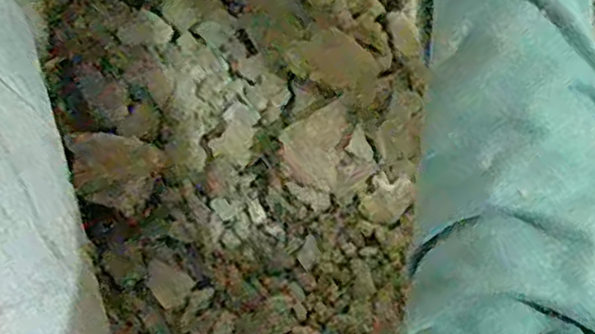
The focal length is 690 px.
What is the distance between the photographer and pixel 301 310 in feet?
1.87

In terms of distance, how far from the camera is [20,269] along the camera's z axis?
1.220ft

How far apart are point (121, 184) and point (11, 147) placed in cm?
17.4

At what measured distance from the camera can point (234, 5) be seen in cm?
62.1

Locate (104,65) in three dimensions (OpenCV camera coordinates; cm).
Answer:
(-17.3, -9.1, 62.1)

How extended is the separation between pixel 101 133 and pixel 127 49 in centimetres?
8.2

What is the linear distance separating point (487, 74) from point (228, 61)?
1.304ft

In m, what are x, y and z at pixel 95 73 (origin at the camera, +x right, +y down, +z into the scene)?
(-0.179, -0.084, 0.618)

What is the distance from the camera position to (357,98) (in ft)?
1.89

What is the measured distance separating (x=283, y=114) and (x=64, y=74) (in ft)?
0.64

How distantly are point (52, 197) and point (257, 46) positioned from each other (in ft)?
0.75

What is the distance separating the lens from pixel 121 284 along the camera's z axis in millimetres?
573

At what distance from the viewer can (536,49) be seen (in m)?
0.24

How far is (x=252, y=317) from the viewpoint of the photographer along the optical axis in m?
0.58

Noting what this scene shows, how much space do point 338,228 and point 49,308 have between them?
0.25 meters

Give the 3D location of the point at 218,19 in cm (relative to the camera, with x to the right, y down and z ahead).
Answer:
(-7.1, -13.4, 62.3)

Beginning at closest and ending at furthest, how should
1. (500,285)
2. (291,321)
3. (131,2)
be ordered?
1. (500,285)
2. (291,321)
3. (131,2)

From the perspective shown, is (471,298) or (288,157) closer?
(471,298)

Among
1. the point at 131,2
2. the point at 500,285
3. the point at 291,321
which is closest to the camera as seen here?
the point at 500,285

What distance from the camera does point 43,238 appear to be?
0.43m

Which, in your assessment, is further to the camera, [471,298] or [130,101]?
[130,101]

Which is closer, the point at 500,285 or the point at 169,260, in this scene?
the point at 500,285

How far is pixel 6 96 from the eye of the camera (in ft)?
1.48
